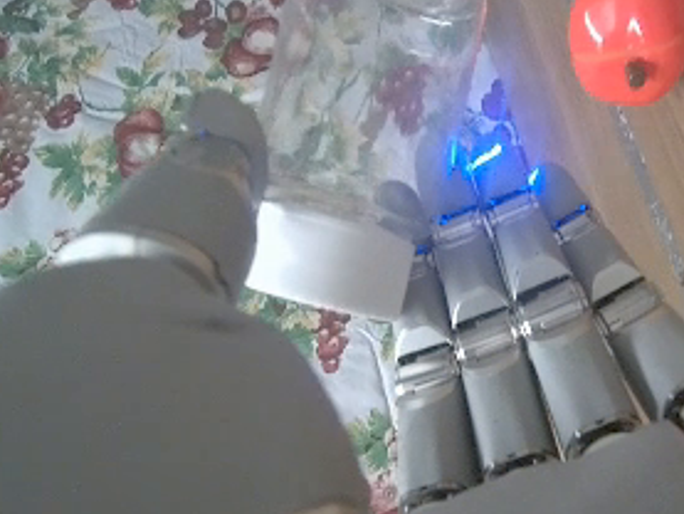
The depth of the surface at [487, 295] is 11.6 centimeters.
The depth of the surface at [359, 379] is 57.2 centimeters.
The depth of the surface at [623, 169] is 34.6 centimeters.
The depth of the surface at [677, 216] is 28.0 centimeters.
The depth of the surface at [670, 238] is 29.4 centimeters.
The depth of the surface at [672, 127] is 26.7 centimeters.
